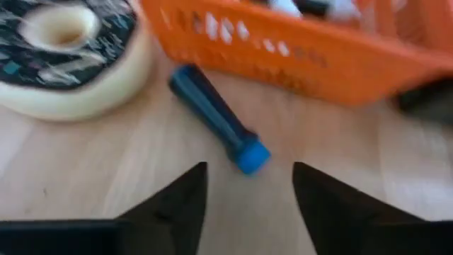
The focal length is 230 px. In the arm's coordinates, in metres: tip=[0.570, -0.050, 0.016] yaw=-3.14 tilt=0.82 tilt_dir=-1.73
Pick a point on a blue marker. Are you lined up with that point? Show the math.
Blue marker: pixel (220, 118)
Going straight down, the gripper lands at: (248, 170)
Gap right in the picture ≈ -0.015 m
Gap up in the picture ≈ 0.023 m
Picture right, in the arm's axes = (cos(yaw), sin(yaw)) = (cos(-3.14), sin(-3.14)) = (-1.000, -0.002)
Picture up, in the arm's axes = (-sin(yaw), cos(yaw)) = (0.002, -1.000)
Move = gap right × picture right + gap up × picture up = -0.015 × (-1.000, -0.002) + 0.023 × (0.002, -1.000) = (0.015, -0.023) m
Goal = tip + move = (0.570, -0.050) + (0.015, -0.023) = (0.585, -0.073) m
Distance to move = √(0.015² + (-0.023)²) = 0.027 m
Lined up (within 0.02 m)? 0.027 ≥ 0.02, so no
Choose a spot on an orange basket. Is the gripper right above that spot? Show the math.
Orange basket: pixel (304, 49)
Going straight down, the gripper lands at: (248, 170)
Gap right in the picture ≈ 0.018 m
Gap up in the picture ≈ 0.046 m
Picture right, in the arm's axes = (cos(yaw), sin(yaw)) = (cos(-3.14), sin(-3.14)) = (-1.000, -0.002)
Picture up, in the arm's axes = (-sin(yaw), cos(yaw)) = (0.002, -1.000)
Move = gap right × picture right + gap up × picture up = 0.018 × (-1.000, -0.002) + 0.046 × (0.002, -1.000) = (-0.018, -0.046) m
Goal = tip + move = (0.570, -0.050) + (-0.018, -0.046) = (0.552, -0.096) m
Distance to move = √((-0.018)² + (-0.046)²) = 0.049 m
Lined up (within 0.02 m)? 0.049 ≥ 0.02, so no
